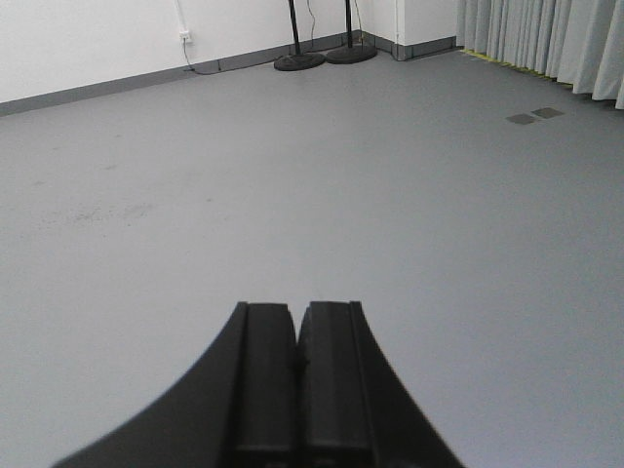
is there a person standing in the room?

no, there's nobody in view.

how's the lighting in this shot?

fairly even, soft indoor light

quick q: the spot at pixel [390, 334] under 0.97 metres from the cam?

Nope

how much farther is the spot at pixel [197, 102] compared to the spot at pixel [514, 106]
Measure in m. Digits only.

0.74

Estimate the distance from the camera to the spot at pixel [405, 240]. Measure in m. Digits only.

1.62

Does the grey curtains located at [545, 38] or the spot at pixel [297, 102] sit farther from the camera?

spot at pixel [297, 102]

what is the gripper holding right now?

nothing

